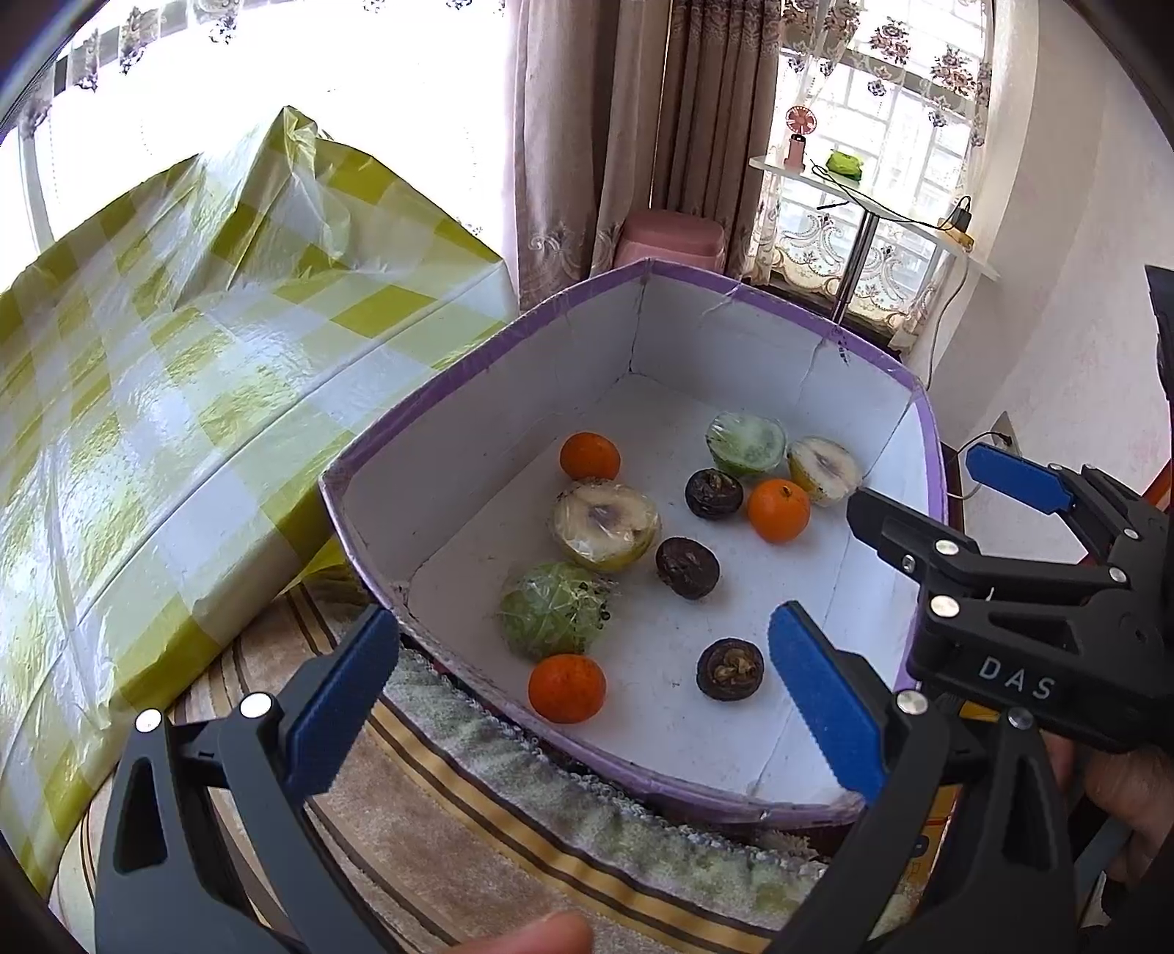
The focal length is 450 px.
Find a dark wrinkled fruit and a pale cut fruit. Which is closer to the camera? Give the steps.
Dark wrinkled fruit: at (690, 571), depth ≈ 25.2 cm
Pale cut fruit: at (825, 468), depth ≈ 32.4 cm
Depths: 25.2 < 32.4
Answer: dark wrinkled fruit
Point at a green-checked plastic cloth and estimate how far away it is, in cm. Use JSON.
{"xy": [210, 336], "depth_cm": 24.3}
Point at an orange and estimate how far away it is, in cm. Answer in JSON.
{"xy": [780, 505], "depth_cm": 28.5}
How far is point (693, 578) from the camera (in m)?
0.25
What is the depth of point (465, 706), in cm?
14.4
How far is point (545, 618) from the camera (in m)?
0.23
